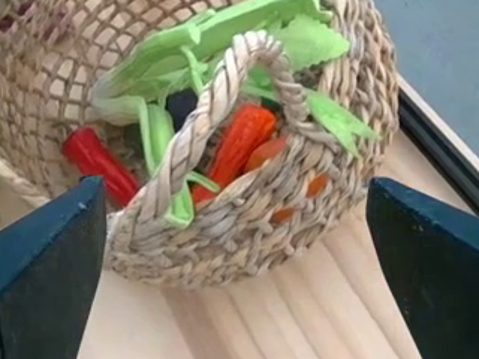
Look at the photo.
Operator: If the red pepper at x=87, y=153 is struck on the side facing away from the orange carrot at x=250, y=129, which way does it get knocked from the camera's view, right or left?
Robot: right
Operator: Which direction of camera yaw, right or left, would take the red pepper at x=87, y=153 farther from the middle of the image?
Robot: right
